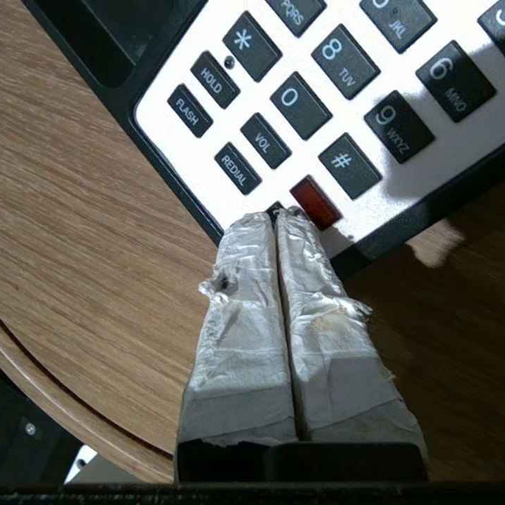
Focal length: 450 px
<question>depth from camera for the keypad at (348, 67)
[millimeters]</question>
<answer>Approximately 111 mm.</answer>
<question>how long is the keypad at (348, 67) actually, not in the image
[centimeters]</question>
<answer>Roughly 1.5 cm.</answer>
